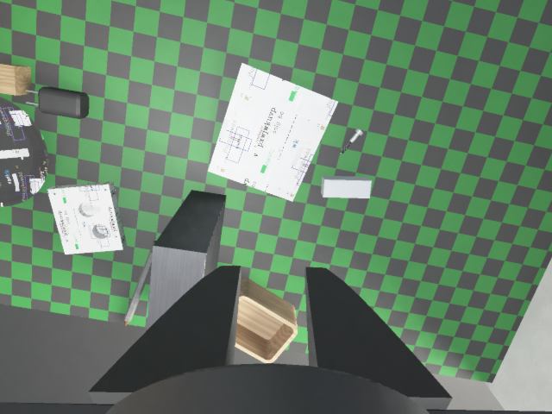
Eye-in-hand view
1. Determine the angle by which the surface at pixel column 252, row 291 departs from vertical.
0°
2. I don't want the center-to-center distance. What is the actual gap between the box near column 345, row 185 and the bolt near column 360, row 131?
0.027 meters
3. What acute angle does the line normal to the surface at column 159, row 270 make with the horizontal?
90°
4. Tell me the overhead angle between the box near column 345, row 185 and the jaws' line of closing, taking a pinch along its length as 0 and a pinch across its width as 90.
1°
